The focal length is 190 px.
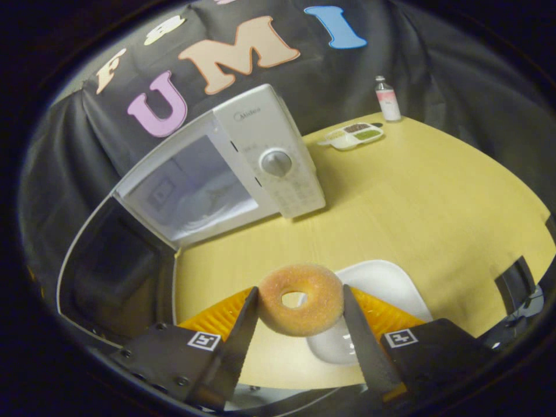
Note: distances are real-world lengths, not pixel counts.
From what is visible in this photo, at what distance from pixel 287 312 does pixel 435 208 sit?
0.275 m

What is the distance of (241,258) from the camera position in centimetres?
33.2

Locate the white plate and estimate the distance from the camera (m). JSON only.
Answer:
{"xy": [386, 280], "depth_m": 0.184}

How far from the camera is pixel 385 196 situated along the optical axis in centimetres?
28.4

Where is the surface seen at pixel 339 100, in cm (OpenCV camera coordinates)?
(20.6, -44.3, 53.3)

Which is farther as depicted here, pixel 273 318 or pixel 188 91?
pixel 188 91

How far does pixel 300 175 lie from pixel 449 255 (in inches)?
9.95

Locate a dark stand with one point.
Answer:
(514, 281)

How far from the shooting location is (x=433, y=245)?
181 mm

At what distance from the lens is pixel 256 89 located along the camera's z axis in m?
0.187

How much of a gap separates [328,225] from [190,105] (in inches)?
25.99

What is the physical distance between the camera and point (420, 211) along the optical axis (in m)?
0.228

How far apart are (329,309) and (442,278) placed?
0.168 meters

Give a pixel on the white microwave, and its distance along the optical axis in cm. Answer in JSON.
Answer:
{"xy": [251, 168], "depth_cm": 26.5}

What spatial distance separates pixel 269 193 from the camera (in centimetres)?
29.7

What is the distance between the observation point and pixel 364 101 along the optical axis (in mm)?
529

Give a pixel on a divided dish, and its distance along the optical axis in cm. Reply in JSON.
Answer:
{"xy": [353, 135], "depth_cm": 47.4}

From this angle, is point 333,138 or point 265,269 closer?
point 265,269

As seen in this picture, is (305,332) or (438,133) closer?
(305,332)

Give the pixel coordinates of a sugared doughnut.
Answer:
(301, 299)

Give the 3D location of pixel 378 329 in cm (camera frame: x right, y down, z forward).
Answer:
(5.0, 7.2, 6.7)

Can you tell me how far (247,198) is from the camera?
387mm

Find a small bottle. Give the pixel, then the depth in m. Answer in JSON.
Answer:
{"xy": [387, 99], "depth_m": 0.401}
